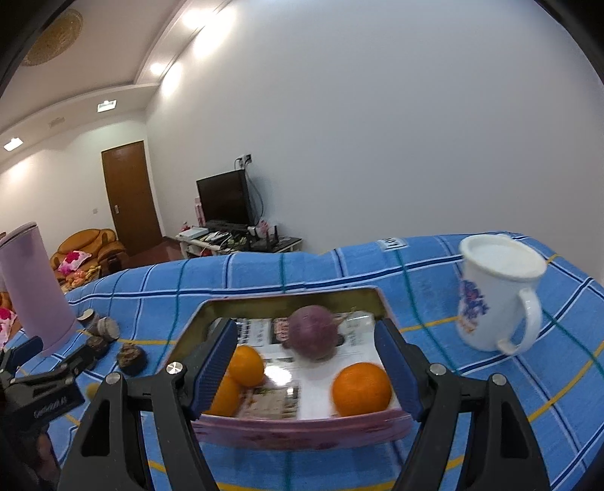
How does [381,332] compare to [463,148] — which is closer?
[381,332]

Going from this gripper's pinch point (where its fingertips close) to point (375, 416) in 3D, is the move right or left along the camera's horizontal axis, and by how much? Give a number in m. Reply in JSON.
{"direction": "right", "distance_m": 0.040}

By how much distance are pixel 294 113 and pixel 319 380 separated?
1504 millimetres

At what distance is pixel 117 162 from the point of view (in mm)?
2859

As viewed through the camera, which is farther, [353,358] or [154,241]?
[154,241]

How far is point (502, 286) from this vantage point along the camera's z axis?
0.14 metres

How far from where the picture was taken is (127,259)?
2577 mm

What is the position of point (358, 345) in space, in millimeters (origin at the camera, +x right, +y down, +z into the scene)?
(56, 88, 225)

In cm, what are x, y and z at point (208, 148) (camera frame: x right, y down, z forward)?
(-96.4, -111.8, 199.4)

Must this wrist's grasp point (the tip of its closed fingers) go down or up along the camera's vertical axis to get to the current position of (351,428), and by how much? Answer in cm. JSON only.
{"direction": "down", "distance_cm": 6.4}

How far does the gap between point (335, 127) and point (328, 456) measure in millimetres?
1370

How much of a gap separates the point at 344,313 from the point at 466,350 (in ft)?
0.48

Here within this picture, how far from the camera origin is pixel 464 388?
6.0 centimetres

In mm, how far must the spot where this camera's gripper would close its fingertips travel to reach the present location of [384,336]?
46

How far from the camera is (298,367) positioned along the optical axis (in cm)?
20.8

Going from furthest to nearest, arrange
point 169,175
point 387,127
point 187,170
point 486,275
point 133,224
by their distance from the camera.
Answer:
point 133,224 > point 169,175 > point 187,170 > point 387,127 > point 486,275

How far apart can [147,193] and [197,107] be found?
95.13 inches

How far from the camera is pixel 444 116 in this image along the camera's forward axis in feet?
2.52

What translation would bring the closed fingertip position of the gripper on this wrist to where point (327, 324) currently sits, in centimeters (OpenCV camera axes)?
(2.0, 2.1, 7.4)

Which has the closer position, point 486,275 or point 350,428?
point 350,428

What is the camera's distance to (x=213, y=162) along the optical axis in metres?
2.01

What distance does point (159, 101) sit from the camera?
2.46 meters

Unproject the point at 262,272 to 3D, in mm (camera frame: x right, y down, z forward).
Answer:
(-55, 15, 304)

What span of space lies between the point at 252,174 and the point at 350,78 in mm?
1053

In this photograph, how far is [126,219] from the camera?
323.5cm

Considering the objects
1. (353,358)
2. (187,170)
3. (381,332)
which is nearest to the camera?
(381,332)

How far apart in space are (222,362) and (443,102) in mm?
1206
